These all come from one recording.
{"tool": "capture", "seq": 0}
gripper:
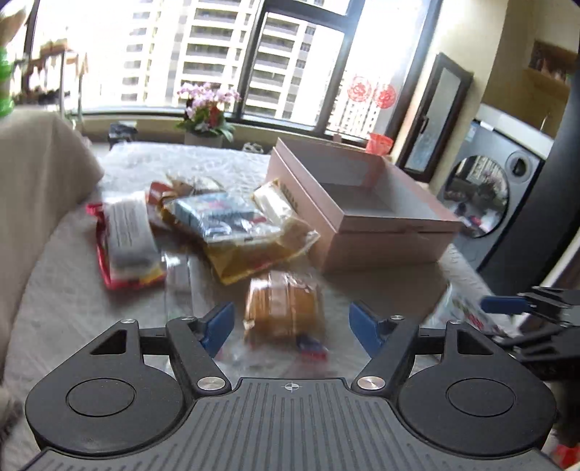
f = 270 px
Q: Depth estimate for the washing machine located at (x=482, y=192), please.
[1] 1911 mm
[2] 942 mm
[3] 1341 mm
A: 3
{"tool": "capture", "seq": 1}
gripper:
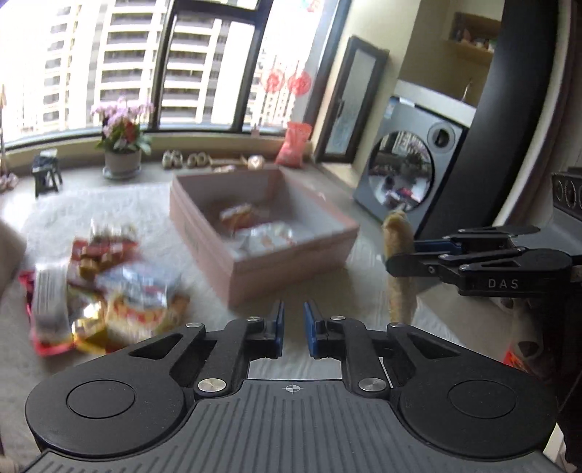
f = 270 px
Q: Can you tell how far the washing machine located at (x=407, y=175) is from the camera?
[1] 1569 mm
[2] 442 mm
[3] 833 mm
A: 1
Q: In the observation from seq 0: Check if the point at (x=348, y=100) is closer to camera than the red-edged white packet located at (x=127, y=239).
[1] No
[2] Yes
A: 1
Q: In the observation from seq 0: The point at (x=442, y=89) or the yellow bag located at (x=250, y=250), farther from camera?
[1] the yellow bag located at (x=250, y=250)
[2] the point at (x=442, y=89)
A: 2
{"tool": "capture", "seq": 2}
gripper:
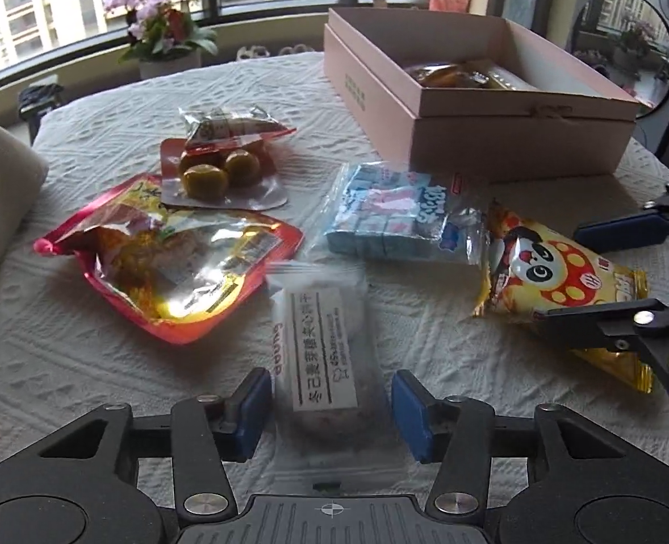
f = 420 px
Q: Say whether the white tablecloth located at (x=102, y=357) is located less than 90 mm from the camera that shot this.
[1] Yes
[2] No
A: 2
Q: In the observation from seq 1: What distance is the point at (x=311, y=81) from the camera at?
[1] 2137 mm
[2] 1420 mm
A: 1
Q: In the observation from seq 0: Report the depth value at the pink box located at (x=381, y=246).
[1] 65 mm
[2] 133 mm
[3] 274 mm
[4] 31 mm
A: 3
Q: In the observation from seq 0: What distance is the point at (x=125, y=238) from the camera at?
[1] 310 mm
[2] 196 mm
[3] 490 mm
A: 2
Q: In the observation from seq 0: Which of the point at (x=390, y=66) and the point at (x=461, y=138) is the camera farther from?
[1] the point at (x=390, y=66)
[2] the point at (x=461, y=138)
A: 1
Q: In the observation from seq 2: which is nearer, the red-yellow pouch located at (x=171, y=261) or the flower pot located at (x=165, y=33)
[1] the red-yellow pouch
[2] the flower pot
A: 1
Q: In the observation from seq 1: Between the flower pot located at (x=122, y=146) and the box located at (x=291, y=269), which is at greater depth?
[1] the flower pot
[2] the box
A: 1
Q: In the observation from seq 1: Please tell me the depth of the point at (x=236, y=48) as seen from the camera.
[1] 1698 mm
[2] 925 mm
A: 1
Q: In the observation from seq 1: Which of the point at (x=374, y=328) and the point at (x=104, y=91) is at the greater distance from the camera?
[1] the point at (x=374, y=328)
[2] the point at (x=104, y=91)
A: 2
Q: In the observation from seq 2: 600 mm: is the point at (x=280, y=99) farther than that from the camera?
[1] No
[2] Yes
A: 1
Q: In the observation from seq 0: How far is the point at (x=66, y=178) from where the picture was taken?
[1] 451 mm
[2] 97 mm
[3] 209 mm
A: 3
